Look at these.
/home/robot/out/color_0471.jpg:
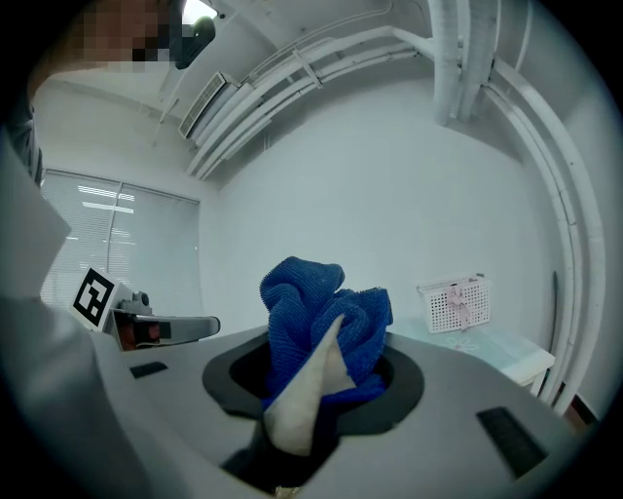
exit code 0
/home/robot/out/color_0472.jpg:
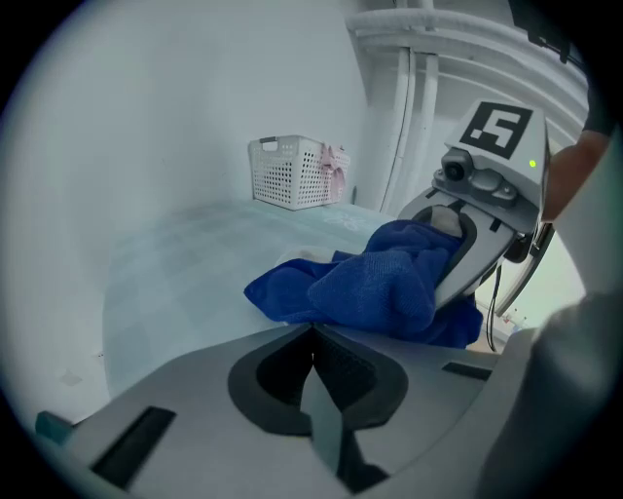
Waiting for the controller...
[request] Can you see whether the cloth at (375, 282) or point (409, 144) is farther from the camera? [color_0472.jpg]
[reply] Point (409, 144).
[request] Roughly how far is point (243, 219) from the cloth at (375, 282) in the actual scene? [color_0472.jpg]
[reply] 36.3 cm.
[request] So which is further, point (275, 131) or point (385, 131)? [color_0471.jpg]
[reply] Point (275, 131).
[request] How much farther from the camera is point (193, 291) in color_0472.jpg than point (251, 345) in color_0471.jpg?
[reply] 8.2 cm.
